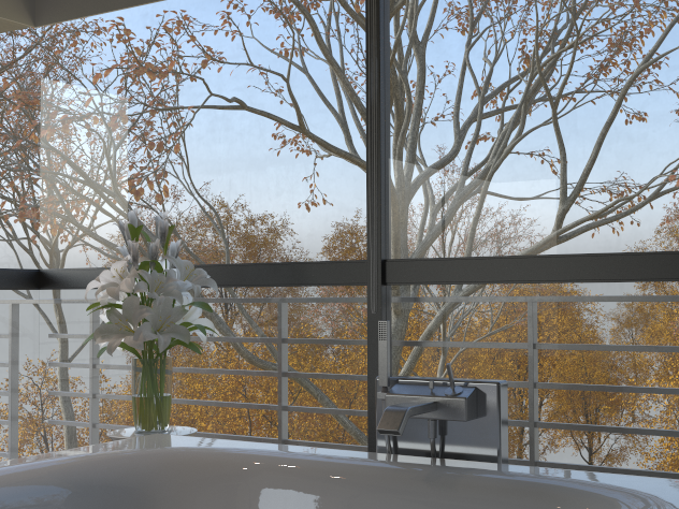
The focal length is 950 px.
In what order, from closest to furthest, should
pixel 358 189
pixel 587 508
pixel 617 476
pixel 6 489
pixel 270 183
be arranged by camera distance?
1. pixel 587 508
2. pixel 617 476
3. pixel 6 489
4. pixel 358 189
5. pixel 270 183

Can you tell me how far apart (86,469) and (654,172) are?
3.04m

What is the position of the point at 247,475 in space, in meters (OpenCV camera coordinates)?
(-0.26, 0.63, 2.74)

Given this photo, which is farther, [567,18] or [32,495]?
[567,18]

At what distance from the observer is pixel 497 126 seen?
495cm

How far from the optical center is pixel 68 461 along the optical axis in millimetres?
2732

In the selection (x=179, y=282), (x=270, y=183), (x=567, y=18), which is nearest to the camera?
(x=179, y=282)

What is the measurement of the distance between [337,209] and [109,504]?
2970 millimetres

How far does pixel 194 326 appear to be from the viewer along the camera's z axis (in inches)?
135

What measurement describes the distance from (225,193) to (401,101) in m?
10.5

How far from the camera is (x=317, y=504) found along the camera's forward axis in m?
2.58

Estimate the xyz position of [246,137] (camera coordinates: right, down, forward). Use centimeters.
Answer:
(-57, -72, 598)

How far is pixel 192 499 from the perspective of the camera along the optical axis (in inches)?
109

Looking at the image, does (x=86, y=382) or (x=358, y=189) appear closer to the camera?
(x=358, y=189)

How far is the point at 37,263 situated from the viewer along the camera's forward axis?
34984mm

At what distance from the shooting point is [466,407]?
2.55 m

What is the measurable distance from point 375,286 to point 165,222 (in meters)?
0.76

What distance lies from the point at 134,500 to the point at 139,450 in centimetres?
17

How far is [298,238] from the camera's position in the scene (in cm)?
566

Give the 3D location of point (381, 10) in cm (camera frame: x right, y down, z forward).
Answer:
(16, -89, 346)

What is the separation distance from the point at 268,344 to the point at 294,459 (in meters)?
13.6

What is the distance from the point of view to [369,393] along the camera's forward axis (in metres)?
3.42
